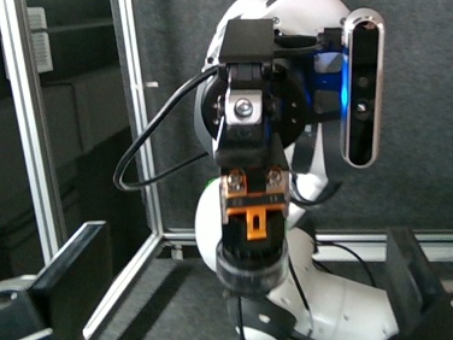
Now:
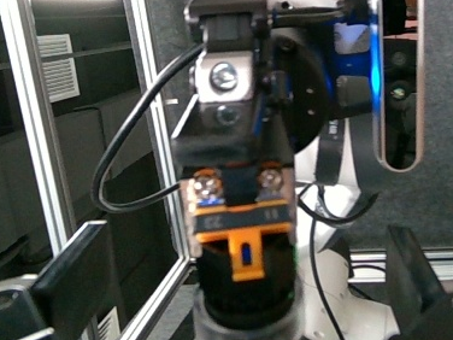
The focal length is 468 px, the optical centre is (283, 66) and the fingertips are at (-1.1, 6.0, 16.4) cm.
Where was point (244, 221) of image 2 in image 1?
[257, 202]
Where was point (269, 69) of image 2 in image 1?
[271, 100]
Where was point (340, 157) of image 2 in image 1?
[312, 151]
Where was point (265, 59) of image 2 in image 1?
[269, 93]
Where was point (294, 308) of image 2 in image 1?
[281, 259]
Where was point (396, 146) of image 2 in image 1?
[358, 147]
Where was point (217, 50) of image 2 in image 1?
[238, 87]
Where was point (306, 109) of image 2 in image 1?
[290, 118]
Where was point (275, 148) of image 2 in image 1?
[276, 157]
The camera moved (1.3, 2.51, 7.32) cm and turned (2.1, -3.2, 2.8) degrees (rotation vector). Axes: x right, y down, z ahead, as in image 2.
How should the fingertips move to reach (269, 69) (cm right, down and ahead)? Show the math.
Same point in image 1: (271, 100)
Lens distortion: small
Without the rotation = (271, 100) rotated by (-2.1, 3.2, -2.8) degrees = (299, 117)
Shift in y = 117 - 69 = 48 px
Pixels from centre = 117 - 66 = 51 px
Depth = (focal length · move down - pixels from centre · move ahead) / shift = (468 · 2.51 - 51 · 7.32) / 48 = (1174.68 - 373.32) / 48 = 801.36 / 48 = 16.7 cm
Right of the camera = (x - centre x) · depth / focal length = (269 - 283) · 16.7 / 468 = -0.5 cm
Down from the camera = (y - centre y) · depth / focal length = (69 - 66) · 16.7 / 468 = 0.1 cm
Offset = (right, down, depth) - fingertips = (-0.5, 0.1, 16.7) - (-1.1, 6.0, 16.4) = (0.6, -5.9, 0.3) cm
Between the fingers? no
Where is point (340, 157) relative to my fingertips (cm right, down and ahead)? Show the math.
Same point in image 1: (312, 151)
Lens distortion: small, but the point shifts too little to triangulate reliably
Estimated depth ≈ 35.5 cm
Right of the camera = (x - centre x) · depth / focal length = (340 - 283) · 35.5 / 468 = 4.3 cm
Down from the camera = (y - centre y) · depth / focal length = (157 - 66) · 35.5 / 468 = 6.9 cm
Offset = (right, down, depth) - fingertips = (4.3, 6.9, 35.5) - (-1.1, 6.0, 16.4) = (5.4, 0.9, 19.1) cm
Between the fingers? no
